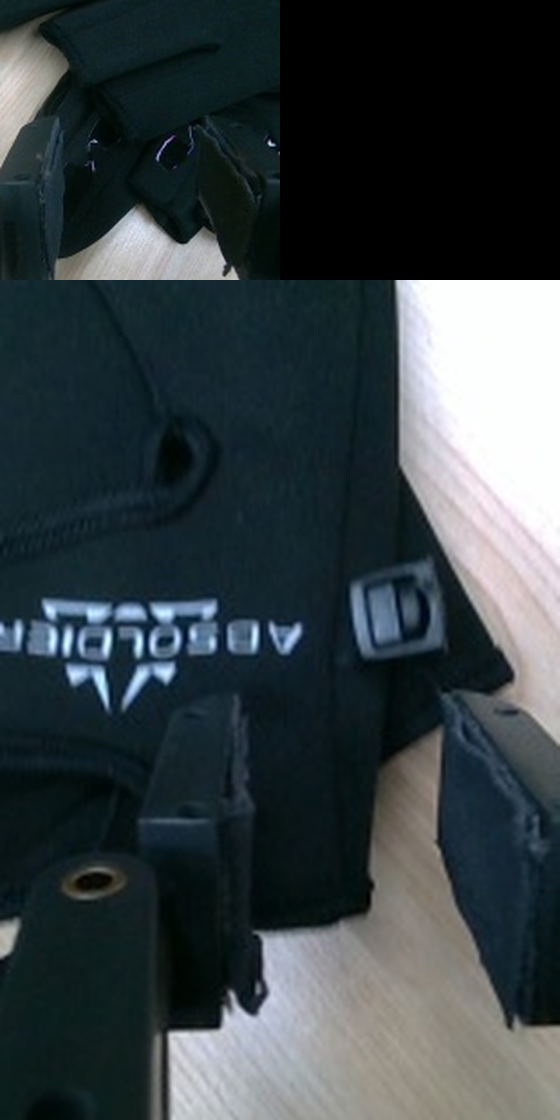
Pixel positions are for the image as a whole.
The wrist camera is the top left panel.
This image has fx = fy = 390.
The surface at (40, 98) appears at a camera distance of 14.2 cm.
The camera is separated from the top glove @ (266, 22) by 15.1 cm.
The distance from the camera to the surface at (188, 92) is 14.1 cm.
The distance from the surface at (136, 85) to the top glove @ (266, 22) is 5.6 cm.
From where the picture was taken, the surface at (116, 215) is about 13.2 cm away.
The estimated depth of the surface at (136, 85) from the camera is 13.6 cm.
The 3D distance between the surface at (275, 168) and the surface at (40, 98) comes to 9.1 cm.
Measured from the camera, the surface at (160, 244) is 14.8 cm away.
